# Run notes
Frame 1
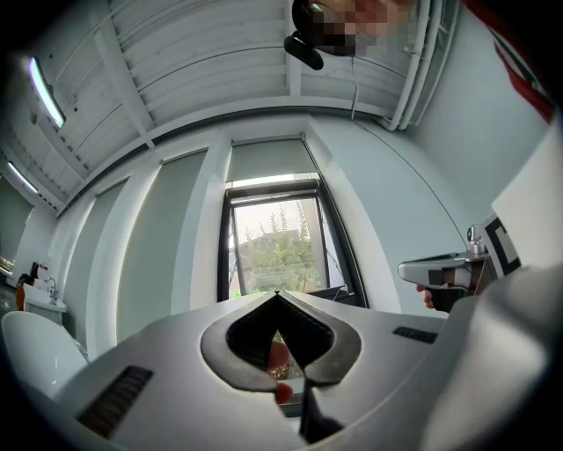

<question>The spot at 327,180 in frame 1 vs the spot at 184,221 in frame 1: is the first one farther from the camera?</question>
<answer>Yep.</answer>
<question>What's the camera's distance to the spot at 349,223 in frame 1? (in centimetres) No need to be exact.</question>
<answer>69 centimetres.</answer>
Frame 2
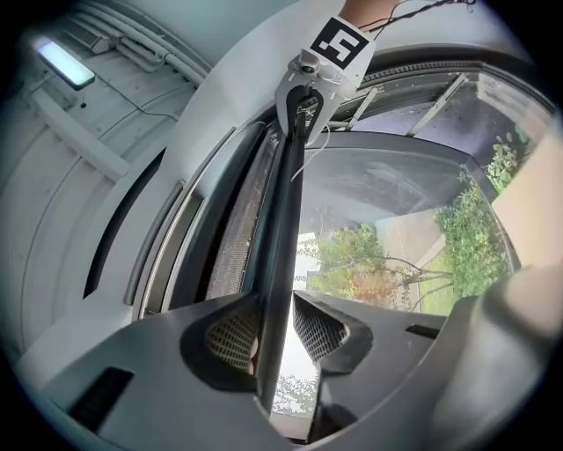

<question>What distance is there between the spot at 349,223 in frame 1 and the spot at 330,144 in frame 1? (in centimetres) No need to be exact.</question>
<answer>57 centimetres.</answer>
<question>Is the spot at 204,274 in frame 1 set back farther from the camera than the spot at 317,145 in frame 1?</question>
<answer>Nope.</answer>
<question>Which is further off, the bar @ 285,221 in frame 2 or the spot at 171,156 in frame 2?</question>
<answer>The spot at 171,156 in frame 2.</answer>
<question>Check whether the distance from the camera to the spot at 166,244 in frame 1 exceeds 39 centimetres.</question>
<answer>Yep.</answer>
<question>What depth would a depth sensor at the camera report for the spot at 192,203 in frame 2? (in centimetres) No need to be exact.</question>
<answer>75 centimetres.</answer>
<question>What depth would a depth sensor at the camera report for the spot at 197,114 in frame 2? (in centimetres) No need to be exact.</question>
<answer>36 centimetres.</answer>
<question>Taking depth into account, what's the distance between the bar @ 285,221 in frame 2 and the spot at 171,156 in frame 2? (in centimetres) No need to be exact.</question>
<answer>78 centimetres.</answer>
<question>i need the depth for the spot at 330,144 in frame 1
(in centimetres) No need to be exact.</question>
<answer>81 centimetres.</answer>
